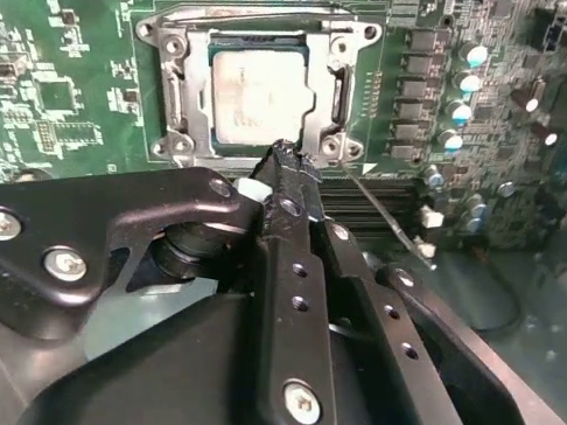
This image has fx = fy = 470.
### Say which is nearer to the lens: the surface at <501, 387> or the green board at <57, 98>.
The surface at <501, 387>.

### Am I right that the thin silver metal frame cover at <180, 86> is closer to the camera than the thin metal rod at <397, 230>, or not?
Yes.

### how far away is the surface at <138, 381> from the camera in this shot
Approx. 6.1 cm.

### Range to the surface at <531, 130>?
Approx. 22.5 cm.

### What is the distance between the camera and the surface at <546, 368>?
Approx. 20.8 cm.

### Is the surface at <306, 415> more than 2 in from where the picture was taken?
Yes.

